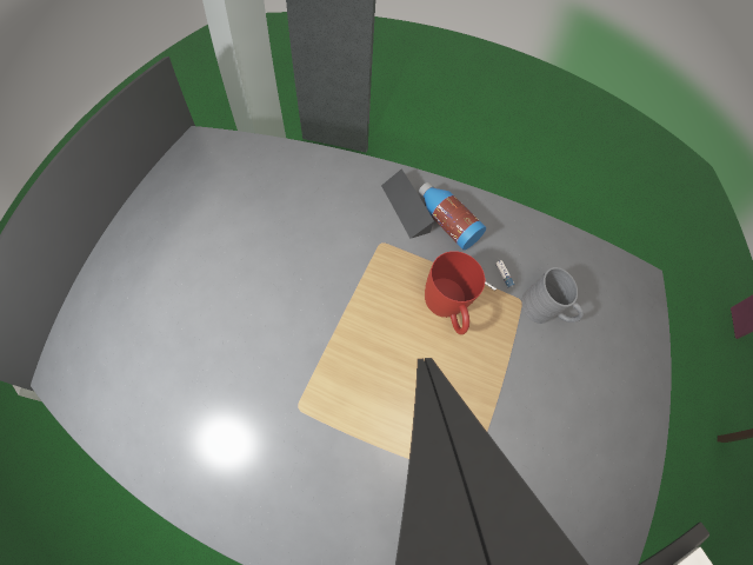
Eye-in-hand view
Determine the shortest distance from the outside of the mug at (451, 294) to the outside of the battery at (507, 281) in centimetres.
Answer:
8.2 cm
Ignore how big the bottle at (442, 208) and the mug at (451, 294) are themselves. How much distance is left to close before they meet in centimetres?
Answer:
5.3 cm
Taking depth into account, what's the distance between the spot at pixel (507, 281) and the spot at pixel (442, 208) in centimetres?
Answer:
16.9 cm
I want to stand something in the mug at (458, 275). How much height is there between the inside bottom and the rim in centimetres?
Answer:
7.5 cm
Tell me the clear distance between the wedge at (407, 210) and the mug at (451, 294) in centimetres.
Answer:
8.9 cm
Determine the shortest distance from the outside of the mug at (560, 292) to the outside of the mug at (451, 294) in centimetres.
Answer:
10.3 cm
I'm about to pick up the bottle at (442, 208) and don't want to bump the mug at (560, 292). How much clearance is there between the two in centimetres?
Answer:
12.6 cm
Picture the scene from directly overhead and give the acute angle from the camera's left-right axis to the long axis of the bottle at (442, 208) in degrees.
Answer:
54°
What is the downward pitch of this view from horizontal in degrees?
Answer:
64°
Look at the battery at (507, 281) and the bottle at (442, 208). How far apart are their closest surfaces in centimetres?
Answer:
5.4 cm
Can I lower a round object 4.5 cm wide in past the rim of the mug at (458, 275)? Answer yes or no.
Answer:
Yes
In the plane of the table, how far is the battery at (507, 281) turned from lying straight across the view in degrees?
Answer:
71°
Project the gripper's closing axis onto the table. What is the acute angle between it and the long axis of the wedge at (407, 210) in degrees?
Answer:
70°
